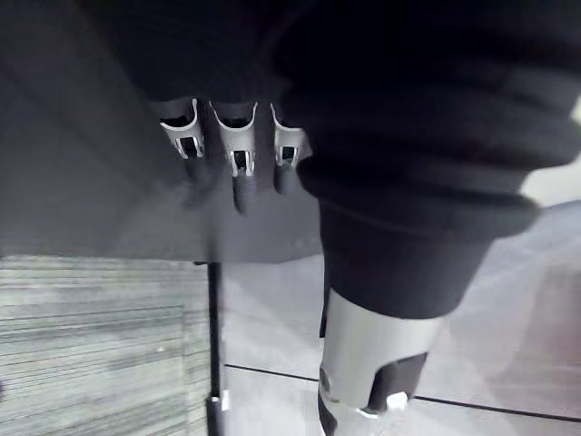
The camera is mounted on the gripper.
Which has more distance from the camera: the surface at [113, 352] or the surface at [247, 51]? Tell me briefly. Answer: Looks like the surface at [113, 352].
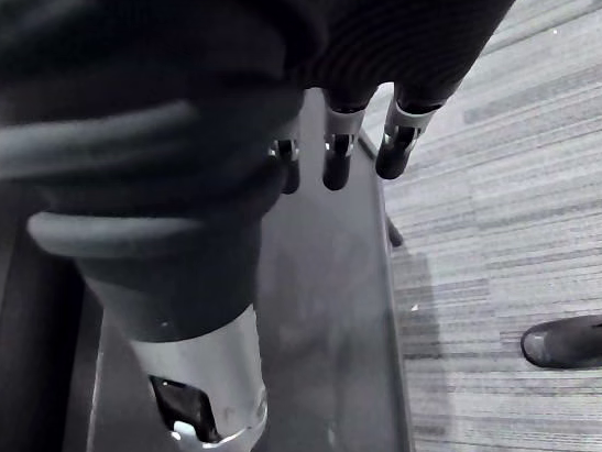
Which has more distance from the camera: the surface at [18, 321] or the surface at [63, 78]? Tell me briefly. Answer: Looks like the surface at [18, 321].
